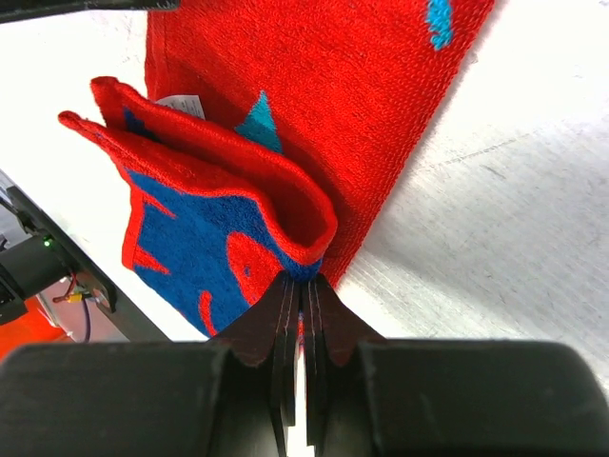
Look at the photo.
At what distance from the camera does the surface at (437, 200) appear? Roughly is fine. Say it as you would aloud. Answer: One hundred twenty-eight millimetres
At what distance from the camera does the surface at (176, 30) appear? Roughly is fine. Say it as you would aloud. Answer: One hundred fifty-two millimetres
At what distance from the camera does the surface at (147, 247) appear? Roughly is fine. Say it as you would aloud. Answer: Two hundred forty-three millimetres
